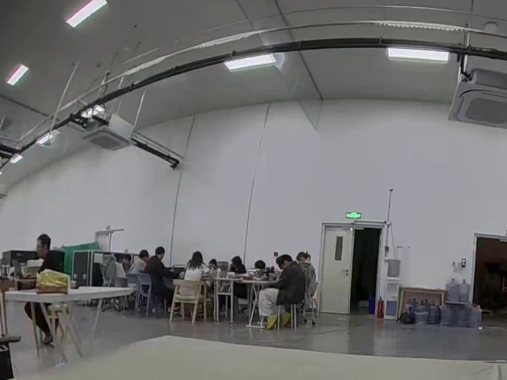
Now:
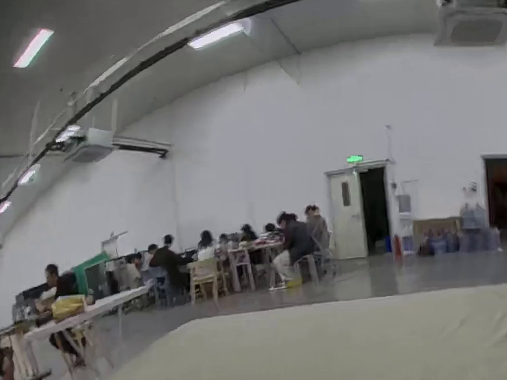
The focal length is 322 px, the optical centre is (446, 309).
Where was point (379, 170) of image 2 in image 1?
[376, 231]
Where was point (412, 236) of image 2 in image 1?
[396, 302]
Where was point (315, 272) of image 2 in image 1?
[295, 319]
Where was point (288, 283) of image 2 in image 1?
[267, 323]
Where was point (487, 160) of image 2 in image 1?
[480, 239]
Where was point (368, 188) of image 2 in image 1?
[361, 247]
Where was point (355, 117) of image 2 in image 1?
[362, 175]
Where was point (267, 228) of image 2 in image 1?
[257, 265]
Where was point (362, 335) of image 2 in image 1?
out of view
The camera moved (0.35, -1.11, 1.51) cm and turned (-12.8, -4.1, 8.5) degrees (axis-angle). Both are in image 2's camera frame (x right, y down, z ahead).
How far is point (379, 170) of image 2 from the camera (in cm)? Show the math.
Match in image 1: (376, 231)
Lens distortion: too large to triangulate
Depth ≈ 672.1 cm
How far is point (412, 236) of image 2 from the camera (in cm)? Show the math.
Match in image 1: (396, 302)
Lens distortion: small
Corrected for the turn = (396, 302) rotated by (12.8, 4.1, -8.5) degrees = (412, 235)
Disparity in y = 235 - 236 = -1 px, too small to triangulate
Depth ≈ 674.0 cm
